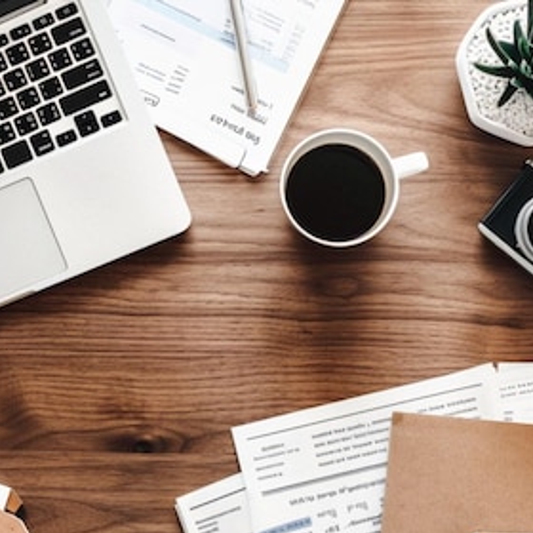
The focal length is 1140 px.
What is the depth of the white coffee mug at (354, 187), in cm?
91.7
